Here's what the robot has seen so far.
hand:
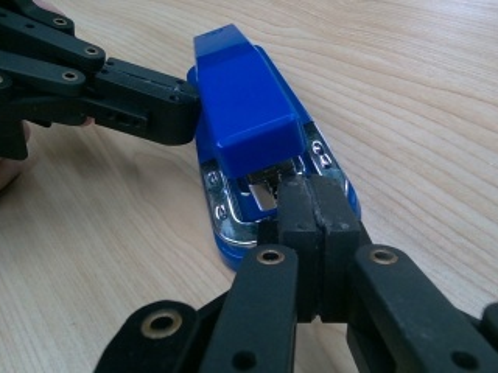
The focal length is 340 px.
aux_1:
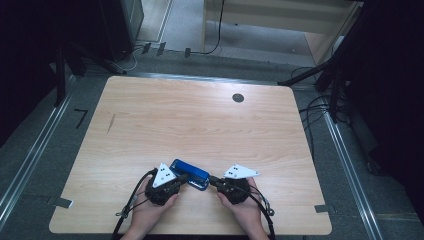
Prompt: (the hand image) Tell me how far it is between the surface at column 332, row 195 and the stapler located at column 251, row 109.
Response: 31 millimetres

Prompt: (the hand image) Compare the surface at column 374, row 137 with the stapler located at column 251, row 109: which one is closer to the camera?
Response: the stapler located at column 251, row 109

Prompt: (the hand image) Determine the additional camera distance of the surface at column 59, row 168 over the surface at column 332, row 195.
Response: 111 millimetres

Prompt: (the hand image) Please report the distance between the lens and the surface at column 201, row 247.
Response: 142 millimetres

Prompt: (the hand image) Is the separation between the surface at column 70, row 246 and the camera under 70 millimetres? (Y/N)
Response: N

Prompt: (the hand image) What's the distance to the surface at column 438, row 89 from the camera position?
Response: 159 millimetres

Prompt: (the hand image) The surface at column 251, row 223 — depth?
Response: 107 millimetres

